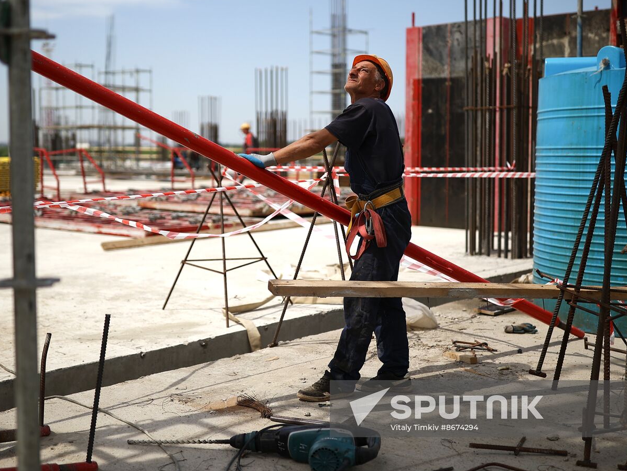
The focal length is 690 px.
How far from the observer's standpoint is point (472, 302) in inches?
279

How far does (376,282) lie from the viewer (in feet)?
11.7

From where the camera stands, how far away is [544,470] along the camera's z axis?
317cm

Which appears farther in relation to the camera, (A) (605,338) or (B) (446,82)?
(B) (446,82)

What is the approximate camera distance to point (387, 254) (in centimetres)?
405

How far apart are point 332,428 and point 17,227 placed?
183 cm

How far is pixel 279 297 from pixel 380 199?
2.94m

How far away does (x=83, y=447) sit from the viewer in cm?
338

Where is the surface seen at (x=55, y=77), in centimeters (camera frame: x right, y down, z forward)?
(-132, -80, 350)

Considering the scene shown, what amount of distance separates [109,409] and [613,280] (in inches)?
156

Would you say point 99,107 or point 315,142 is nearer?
point 315,142

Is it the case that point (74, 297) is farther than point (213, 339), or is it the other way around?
point (74, 297)

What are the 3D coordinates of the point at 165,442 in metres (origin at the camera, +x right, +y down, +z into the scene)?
(-0.74, 1.03, 3.41)

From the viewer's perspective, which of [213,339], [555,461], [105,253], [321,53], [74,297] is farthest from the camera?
[321,53]

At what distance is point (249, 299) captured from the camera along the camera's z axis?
21.5 feet

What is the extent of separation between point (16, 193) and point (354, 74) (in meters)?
2.68

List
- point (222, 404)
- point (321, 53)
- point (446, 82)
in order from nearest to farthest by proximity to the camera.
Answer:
point (222, 404)
point (446, 82)
point (321, 53)

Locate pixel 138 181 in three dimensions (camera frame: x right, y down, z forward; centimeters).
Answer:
(-702, -217, 2747)

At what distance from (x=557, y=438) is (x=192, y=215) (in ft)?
36.9

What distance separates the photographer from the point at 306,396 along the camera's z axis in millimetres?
4044

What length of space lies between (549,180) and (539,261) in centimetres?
76

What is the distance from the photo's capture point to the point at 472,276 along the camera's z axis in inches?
186

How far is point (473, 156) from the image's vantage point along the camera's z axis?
30.6ft
